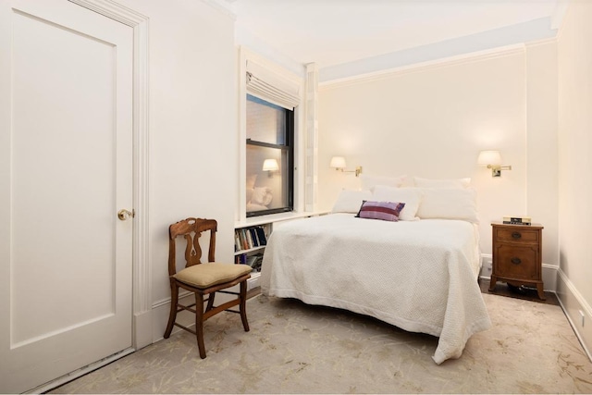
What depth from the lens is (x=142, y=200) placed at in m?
2.13

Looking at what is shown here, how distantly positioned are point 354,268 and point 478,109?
104 inches

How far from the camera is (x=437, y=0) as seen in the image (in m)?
2.97

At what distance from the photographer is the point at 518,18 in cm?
332

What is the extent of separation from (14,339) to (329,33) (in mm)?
3672

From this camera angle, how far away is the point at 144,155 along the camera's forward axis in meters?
2.13

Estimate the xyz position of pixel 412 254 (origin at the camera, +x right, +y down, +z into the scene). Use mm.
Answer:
(782, 386, 2211)

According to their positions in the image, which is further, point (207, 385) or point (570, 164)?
point (570, 164)

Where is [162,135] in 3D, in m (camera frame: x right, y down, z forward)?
(-0.92, -0.43, 2.26)

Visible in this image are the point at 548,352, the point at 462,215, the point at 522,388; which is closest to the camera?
the point at 522,388

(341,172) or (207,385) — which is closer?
(207,385)

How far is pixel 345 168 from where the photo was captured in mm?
4695

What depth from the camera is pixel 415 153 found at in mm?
4180

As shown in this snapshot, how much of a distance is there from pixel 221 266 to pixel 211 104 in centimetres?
129

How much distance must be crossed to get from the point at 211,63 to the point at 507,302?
3312 millimetres

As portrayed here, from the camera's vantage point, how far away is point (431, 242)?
86.7 inches

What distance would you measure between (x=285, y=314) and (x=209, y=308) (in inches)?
24.3

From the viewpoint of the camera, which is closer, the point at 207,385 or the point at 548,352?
the point at 207,385

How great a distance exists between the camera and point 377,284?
2.31 m

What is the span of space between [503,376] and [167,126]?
257 cm

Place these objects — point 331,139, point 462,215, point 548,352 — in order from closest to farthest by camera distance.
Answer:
point 548,352, point 462,215, point 331,139

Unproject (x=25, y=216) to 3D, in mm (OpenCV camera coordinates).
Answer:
(-1355, 93, 1645)

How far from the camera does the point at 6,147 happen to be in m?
1.56
